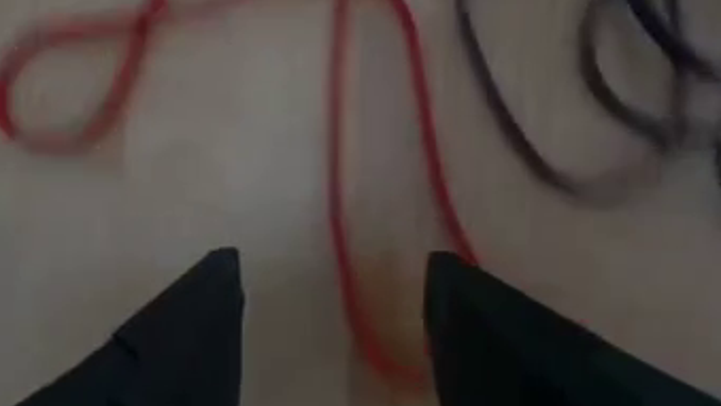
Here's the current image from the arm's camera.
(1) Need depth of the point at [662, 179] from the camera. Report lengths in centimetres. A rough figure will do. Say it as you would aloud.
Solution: twelve centimetres
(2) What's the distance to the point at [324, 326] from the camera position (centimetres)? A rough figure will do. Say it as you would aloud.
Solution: twelve centimetres
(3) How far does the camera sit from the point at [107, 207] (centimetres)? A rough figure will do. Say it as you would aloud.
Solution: twelve centimetres
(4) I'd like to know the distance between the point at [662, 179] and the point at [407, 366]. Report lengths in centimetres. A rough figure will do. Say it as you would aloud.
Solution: five centimetres
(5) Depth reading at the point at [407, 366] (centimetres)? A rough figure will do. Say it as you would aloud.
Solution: twelve centimetres
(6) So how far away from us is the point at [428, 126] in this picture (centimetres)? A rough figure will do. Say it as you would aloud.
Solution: twelve centimetres
